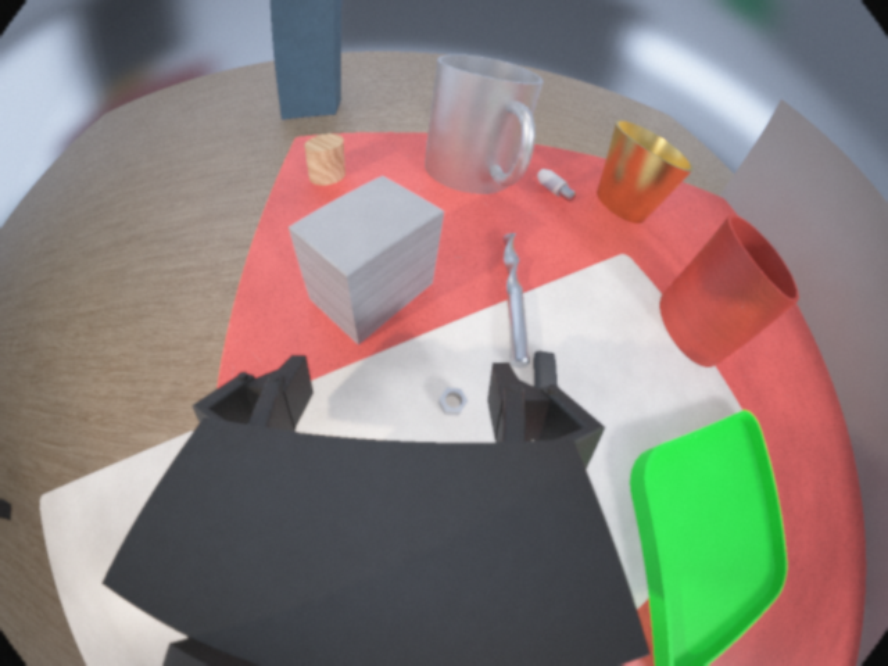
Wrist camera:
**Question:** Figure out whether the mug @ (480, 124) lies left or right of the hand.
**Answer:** Hmm, right.

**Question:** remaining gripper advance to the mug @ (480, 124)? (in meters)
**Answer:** Around 0.142 meters forward.

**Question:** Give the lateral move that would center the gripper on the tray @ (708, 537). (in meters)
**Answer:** 0.188 meters right or so.

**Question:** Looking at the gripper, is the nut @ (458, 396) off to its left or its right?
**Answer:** Right!

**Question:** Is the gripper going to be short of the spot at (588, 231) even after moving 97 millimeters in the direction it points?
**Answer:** yes

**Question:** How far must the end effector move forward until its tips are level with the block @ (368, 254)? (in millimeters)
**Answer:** That'd be 21 millimeters.

